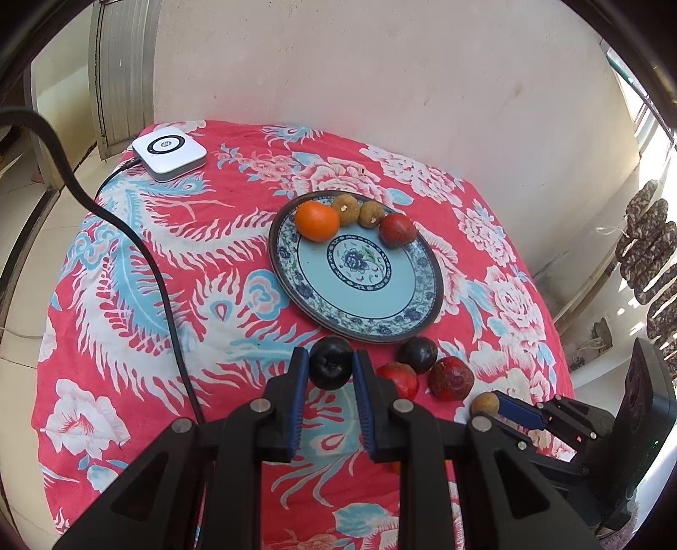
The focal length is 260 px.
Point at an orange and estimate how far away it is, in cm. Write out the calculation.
Position in the image: (316, 220)
Endpoints: (294, 214), (338, 229)
Apparent size = sqrt((338 - 294)^2 + (229 - 214)^2) = 46 px
Actual size: about 3.4 cm
Depth = focal length * actual size / apparent size = 260 * 3.4 / 46 = 19.2 cm
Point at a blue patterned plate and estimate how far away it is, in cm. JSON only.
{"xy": [365, 291], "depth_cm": 19.5}
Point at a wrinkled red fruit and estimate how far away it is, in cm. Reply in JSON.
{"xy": [449, 379], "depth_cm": 15.1}
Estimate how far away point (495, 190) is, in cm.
45.1
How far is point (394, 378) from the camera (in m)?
0.138
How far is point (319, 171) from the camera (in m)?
0.268
